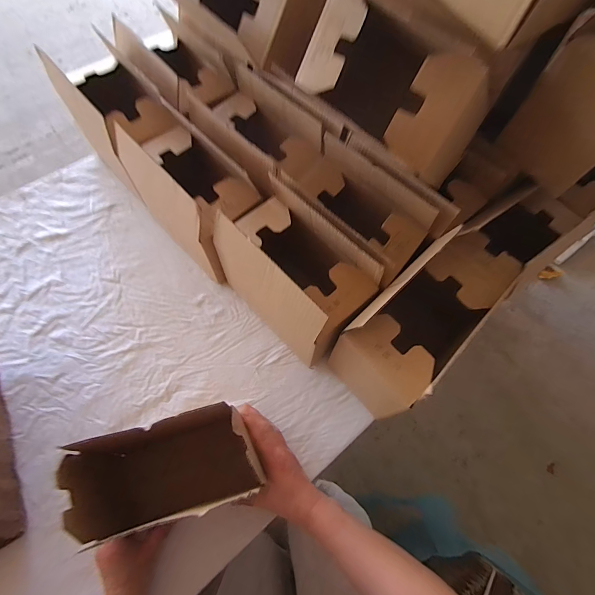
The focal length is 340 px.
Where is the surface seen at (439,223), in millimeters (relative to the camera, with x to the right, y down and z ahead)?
(220, -115, 525)

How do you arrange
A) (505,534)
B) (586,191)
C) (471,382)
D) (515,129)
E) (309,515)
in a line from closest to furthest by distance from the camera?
(309,515)
(515,129)
(586,191)
(505,534)
(471,382)

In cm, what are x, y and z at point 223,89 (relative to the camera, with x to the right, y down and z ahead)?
(-14.8, -41.5, 67.6)

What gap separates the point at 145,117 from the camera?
614mm

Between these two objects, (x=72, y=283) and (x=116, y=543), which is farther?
(x=72, y=283)

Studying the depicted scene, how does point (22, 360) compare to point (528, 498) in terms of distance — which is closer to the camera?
point (22, 360)

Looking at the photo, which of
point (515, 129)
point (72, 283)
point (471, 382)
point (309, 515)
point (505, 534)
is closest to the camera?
point (309, 515)

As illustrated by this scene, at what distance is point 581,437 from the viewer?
1291mm

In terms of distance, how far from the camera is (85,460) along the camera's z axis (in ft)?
1.320

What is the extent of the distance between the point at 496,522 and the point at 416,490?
0.844ft

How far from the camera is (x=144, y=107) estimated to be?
61.4 cm

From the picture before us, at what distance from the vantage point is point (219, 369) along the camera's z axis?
23.68 inches

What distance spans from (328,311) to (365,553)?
29.4cm

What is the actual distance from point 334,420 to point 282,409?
0.301 ft

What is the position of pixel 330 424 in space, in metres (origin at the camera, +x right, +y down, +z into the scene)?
(0.054, 0.208, 0.552)

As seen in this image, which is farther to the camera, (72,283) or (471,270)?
(72,283)

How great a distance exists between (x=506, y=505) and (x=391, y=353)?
3.442ft

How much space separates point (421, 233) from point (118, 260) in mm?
580

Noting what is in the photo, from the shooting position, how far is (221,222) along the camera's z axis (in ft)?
1.582

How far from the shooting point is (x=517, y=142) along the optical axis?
1.708 feet

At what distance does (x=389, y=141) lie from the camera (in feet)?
1.359

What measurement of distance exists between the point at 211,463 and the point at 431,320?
1.446 ft

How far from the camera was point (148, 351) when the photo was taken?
0.611 metres
